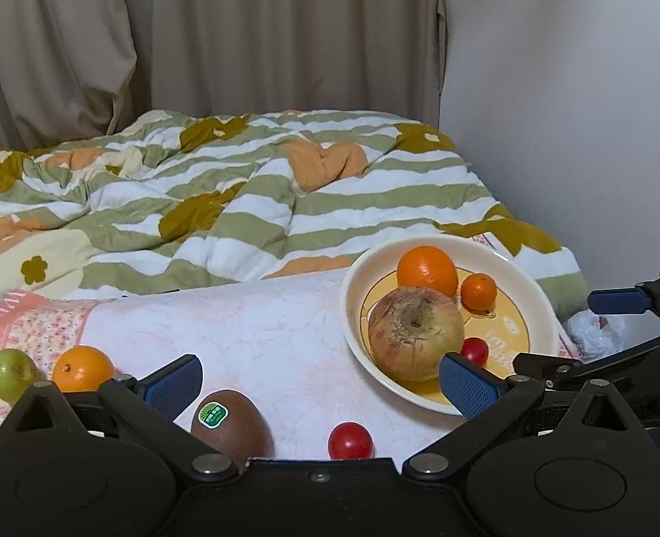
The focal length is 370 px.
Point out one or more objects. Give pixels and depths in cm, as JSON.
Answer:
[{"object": "kiwi", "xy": [233, 424], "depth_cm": 21.8}]

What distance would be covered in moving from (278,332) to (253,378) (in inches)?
1.98

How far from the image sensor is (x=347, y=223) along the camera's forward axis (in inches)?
30.00

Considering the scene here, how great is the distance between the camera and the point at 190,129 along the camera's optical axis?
104.6 centimetres

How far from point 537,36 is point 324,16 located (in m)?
0.746

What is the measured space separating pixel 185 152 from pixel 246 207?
1.529 ft

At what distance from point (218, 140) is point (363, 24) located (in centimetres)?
71.2

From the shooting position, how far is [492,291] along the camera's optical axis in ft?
1.068

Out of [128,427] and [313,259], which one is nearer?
[128,427]

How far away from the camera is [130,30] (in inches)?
35.03

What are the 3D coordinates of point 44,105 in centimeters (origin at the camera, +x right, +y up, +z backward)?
(-103.4, 60.3, -94.4)

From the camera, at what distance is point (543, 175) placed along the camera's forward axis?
0.826 m

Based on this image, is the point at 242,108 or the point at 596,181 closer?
the point at 596,181

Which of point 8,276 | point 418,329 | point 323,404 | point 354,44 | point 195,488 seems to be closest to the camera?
point 195,488

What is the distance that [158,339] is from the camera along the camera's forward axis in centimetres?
30.8

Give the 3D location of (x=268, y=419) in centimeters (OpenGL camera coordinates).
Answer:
(-4.7, -11.4, -26.1)

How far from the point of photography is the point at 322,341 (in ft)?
1.036

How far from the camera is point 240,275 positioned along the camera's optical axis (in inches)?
24.26
